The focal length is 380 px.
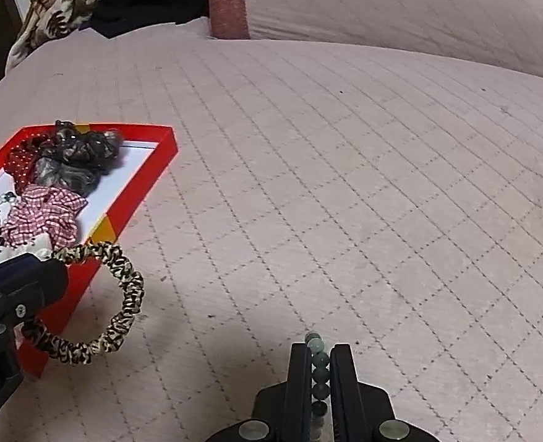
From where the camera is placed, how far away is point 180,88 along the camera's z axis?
49.0 cm

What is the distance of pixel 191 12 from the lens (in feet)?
2.25

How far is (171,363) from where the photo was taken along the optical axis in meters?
0.23

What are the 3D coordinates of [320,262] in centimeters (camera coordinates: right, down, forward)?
(3.6, 3.0, 27.4)

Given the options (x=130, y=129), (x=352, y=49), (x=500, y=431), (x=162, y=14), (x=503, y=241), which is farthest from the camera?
(x=162, y=14)

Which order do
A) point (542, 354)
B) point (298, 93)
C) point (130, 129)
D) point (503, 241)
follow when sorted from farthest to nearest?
point (298, 93)
point (130, 129)
point (503, 241)
point (542, 354)

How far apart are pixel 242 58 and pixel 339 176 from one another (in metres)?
0.31

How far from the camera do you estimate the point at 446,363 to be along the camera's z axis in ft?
0.68

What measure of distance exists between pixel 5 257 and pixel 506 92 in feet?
1.93

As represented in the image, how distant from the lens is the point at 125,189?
0.31m

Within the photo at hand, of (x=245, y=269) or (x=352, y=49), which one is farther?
(x=352, y=49)

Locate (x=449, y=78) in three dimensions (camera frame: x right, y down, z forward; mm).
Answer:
(233, -198, 447)

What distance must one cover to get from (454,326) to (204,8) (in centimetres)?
73.6

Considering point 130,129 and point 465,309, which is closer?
point 465,309

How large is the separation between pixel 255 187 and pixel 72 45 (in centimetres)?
68.8

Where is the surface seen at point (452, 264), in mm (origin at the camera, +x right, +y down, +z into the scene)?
(133, 30, 257)

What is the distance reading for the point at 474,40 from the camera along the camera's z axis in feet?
1.62

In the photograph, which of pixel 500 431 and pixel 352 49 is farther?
pixel 352 49

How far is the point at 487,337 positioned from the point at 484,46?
49.6 centimetres

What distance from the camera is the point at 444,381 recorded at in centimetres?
19.9

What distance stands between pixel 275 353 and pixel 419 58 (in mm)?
473

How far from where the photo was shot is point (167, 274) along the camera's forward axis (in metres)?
0.28

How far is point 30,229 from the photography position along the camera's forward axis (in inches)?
11.05
